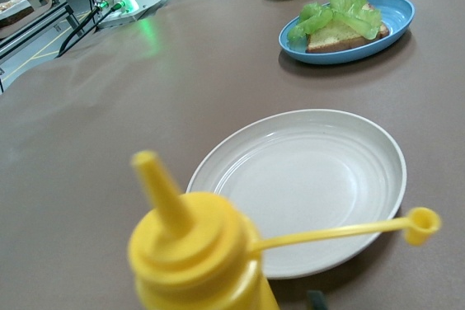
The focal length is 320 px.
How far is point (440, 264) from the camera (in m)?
0.225
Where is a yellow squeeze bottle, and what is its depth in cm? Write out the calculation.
Position in the image: (202, 284)
Edge pixels: (138, 296), (261, 252)
Apparent size = sqrt((261 - 138)^2 + (296 - 252)^2) = 131 px
Physical size: about 4.4 cm
Distance = focal length * physical size / apparent size = 320 * 4.4 / 131 = 10.7 cm
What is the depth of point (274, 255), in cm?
25.6
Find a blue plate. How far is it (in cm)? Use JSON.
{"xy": [396, 10], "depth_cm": 48.0}
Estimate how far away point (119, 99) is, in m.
0.567
